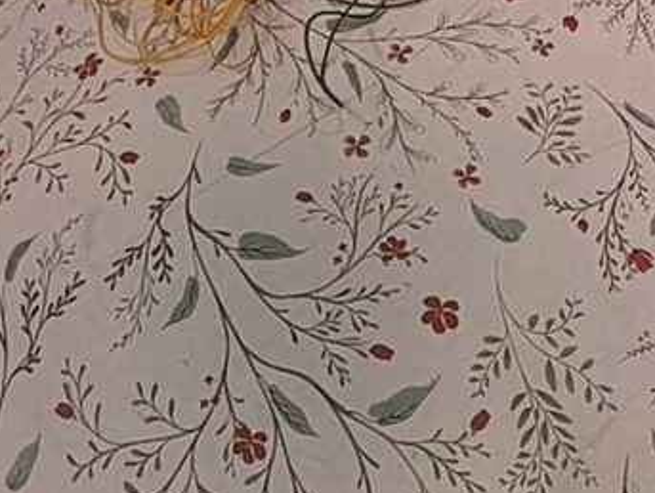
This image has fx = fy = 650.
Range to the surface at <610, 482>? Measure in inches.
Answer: It's about 9.0 inches away.
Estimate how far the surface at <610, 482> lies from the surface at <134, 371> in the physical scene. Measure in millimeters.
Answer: Close to 208 millimeters.
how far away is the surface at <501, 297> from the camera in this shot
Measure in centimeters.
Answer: It's roughly 26.8 centimeters from the lens.
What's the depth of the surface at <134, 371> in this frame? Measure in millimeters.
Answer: Approximately 280 millimeters.
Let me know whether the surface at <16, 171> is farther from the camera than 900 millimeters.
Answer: No
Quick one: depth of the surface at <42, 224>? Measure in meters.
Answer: Looks like 0.323 meters.
